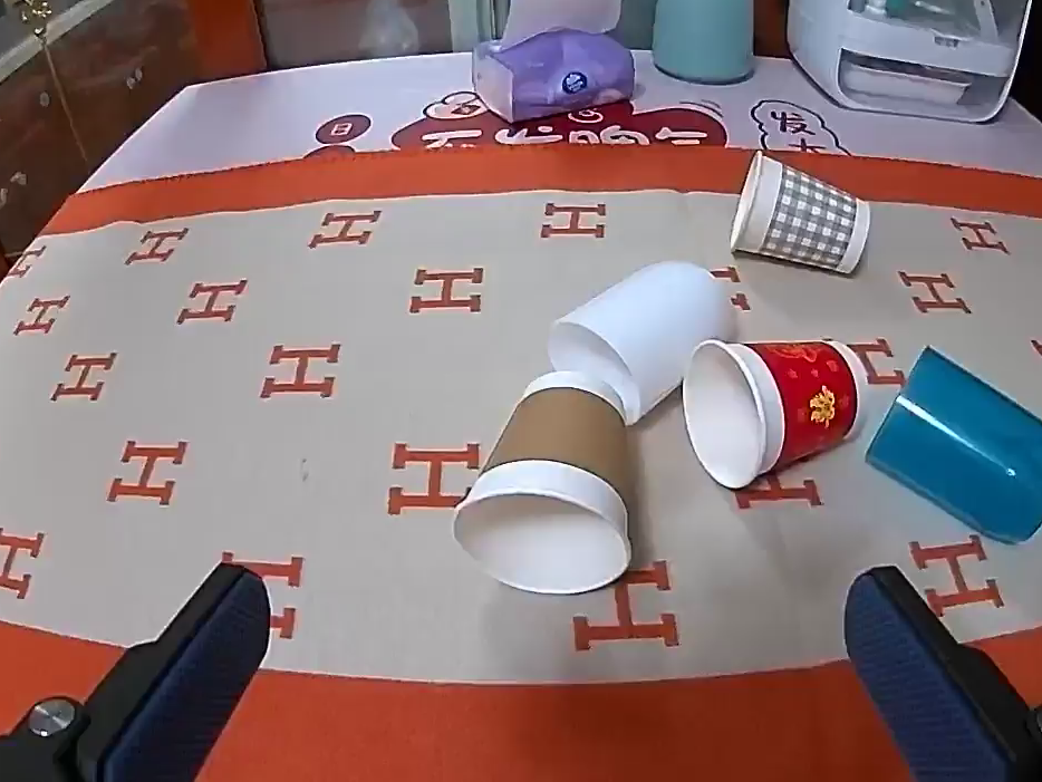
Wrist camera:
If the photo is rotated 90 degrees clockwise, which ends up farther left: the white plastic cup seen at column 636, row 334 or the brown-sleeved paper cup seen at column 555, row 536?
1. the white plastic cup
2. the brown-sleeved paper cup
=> 2
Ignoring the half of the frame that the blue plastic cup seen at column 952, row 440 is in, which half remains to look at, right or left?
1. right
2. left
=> 2
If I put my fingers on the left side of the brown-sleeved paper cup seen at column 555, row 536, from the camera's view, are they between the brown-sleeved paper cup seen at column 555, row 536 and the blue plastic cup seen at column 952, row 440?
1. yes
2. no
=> 2
